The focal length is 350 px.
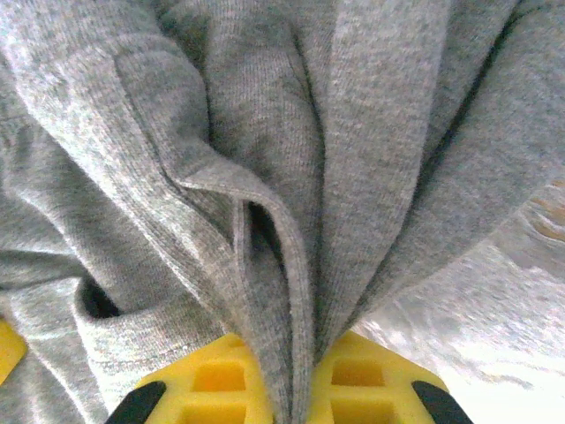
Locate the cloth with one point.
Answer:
(291, 221)

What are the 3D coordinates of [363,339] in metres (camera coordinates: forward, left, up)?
(0.080, -0.019, -0.030)

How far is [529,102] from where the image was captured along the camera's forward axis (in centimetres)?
9.0

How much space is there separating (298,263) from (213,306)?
0.026 meters

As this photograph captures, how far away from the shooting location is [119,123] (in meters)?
0.079

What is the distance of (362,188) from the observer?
81mm

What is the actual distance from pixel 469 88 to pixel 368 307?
70 millimetres

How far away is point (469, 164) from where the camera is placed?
88mm

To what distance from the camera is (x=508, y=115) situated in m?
0.090

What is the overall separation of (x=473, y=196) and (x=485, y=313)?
0.363 ft

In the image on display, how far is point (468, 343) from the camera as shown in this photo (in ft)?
0.570

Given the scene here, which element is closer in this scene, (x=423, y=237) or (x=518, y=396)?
(x=423, y=237)

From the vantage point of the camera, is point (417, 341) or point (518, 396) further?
point (417, 341)

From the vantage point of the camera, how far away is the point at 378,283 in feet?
0.256

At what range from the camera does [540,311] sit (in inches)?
6.07

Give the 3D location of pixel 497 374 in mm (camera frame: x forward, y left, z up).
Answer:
(167, -105, -80)

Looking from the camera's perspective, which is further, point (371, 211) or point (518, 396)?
point (518, 396)

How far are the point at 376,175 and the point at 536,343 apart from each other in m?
0.139
